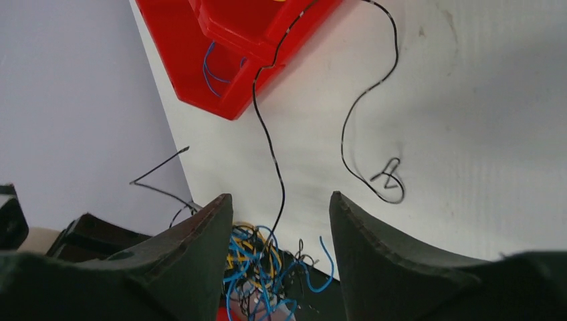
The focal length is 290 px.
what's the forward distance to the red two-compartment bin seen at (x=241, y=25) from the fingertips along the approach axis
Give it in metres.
0.130 m
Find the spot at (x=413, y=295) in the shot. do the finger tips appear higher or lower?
higher
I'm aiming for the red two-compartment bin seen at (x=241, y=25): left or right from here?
left
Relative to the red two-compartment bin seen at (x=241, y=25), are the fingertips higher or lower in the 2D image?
lower
